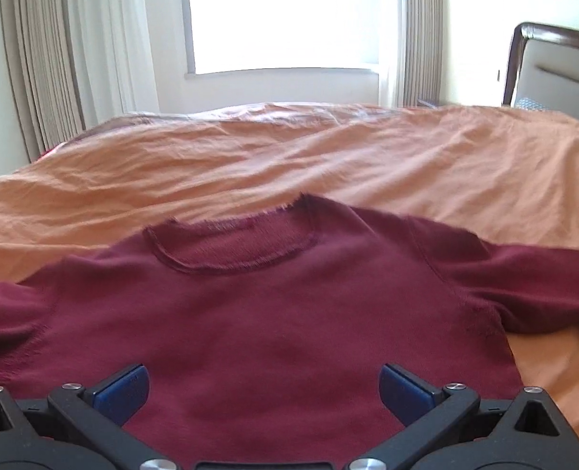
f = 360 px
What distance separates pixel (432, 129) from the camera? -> Approximately 0.701 metres
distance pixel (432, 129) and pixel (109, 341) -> Approximately 0.710 metres
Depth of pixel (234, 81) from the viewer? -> Approximately 2.442 metres
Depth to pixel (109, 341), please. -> Approximately 0.239 metres
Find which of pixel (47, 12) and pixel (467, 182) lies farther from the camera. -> Pixel (47, 12)
